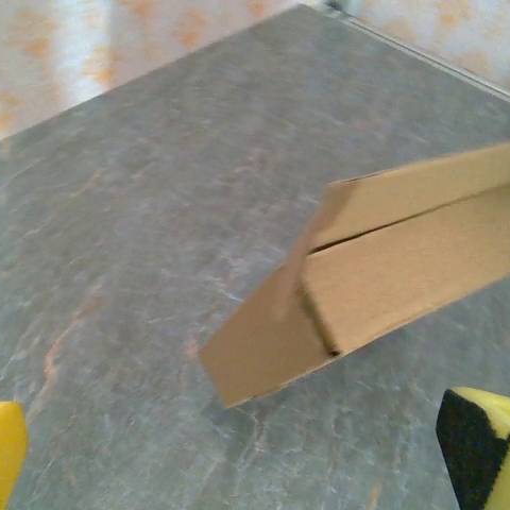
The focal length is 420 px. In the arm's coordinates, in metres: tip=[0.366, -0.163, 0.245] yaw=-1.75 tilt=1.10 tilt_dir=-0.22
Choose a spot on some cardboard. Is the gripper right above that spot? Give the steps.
Cardboard: pixel (397, 243)
Spot straight below the gripper: below the picture
Offset right in the picture ≈ 0.073 m
Offset up in the picture ≈ 0.080 m
Picture right, in the arm's axes = (cos(yaw), sin(yaw)) = (cos(-1.75), sin(-1.75)) = (-0.178, -0.984)
Picture up, in the arm's axes = (-sin(yaw), cos(yaw)) = (0.984, -0.178)
Move = offset right × picture right + offset up × picture up = 0.073 × (-0.178, -0.984) + 0.080 × (0.984, -0.178) = (0.066, -0.086) m
Goal = tip + move = (0.366, -0.163) + (0.066, -0.086) = (0.432, -0.249) m
Length of the move = √(0.066² + (-0.086)²) = 0.108 m
Lined up (within 0.02 m)? 0.108 ≥ 0.02, so no
